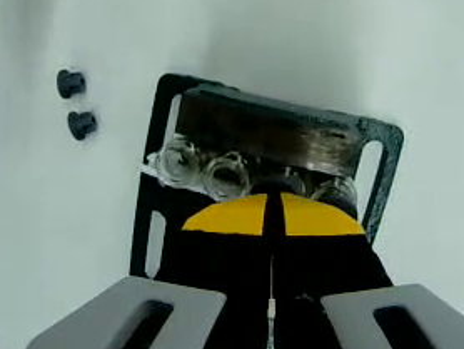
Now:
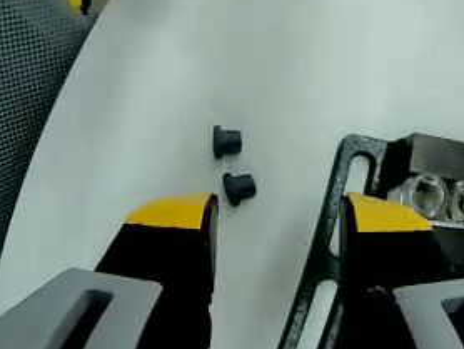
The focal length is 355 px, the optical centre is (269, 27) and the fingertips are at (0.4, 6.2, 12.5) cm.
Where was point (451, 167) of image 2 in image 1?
[220, 137]
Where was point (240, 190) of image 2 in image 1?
[83, 127]
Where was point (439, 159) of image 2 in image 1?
[205, 126]
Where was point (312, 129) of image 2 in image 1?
[149, 68]
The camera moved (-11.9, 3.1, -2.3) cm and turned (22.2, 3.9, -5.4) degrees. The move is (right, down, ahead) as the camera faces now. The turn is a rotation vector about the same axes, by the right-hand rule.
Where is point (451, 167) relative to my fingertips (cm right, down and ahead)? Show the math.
Same point in image 1: (220, 137)
Lens distortion: too large to triangulate
Depth by eye ≈ 13.7 cm
Right of the camera ≈ 8.3 cm
Down from the camera ≈ 6.4 cm
From the fingertips = (right, down, depth) - fingertips = (8.3, 6.4, 13.7) - (0.4, 6.2, 12.5) = (7.9, 0.2, 1.2) cm
Between the fingers? no
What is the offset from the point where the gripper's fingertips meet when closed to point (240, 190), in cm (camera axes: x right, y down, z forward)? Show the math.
Same point in image 1: (83, 127)
Lens distortion: too large to triangulate
Depth by eye ≈ 16.5 cm
Right of the camera ≈ -1.4 cm
Down from the camera ≈ 8.2 cm
From the fingertips = (right, down, depth) - fingertips = (-1.4, 8.2, 16.5) - (0.4, 6.2, 12.5) = (-1.8, 2.0, 4.0) cm
Between the fingers? no
